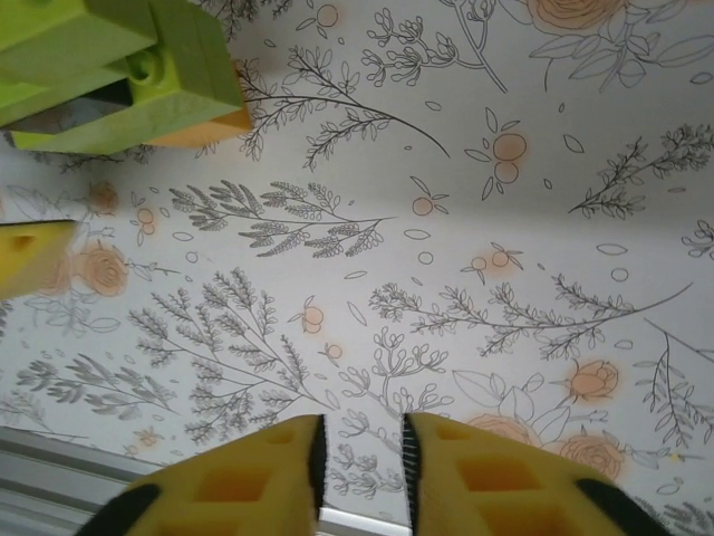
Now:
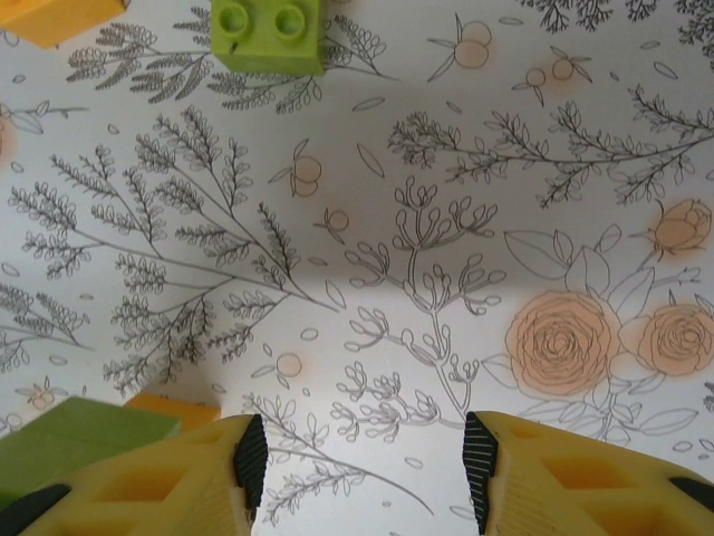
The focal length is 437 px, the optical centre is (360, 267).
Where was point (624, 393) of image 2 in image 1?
[641, 23]
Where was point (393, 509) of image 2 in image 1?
[413, 153]
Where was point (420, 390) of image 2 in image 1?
[440, 32]
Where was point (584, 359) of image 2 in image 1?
out of view
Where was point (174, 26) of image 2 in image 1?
out of view
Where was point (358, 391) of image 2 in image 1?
[385, 36]
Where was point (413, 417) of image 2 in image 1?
[433, 59]
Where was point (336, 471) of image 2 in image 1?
[365, 117]
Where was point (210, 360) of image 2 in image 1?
[263, 17]
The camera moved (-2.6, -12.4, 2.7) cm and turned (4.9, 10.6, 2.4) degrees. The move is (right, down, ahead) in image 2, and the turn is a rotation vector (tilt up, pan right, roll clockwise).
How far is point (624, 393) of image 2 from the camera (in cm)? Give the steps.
In image 1: (641, 23)
Lens distortion: small
With the camera's turn undone = (641, 23) rotated by (-4.9, -10.6, -2.4) degrees = (521, 80)
Parallax in y = 80 - 393 = -313 px
Pixels from centre = 80 - 267 = -187 px
Depth = (focal length * move down - pixels from centre * move ahead) / parallax = (437 * (-12.4) - (-187) * 2.7) / (-313) = (-5418.8 - (-504.9)) / (-313) = -4913.9 / (-313) = 15.7 cm
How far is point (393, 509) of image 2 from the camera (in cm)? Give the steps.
In image 1: (413, 153)
Lens distortion: small
With the camera's turn undone = (413, 153) rotated by (-4.9, -10.6, -2.4) degrees = (328, 192)
Parallax in y = 192 - 509 = -317 px
Pixels from centre = 192 - 267 = -75 px
Depth = (focal length * move down - pixels from centre * move ahead) / parallax = (437 * (-12.4) - (-75) * 2.7) / (-317) = (-5418.8 - (-202.5)) / (-317) = -5216.3 / (-317) = 16.5 cm
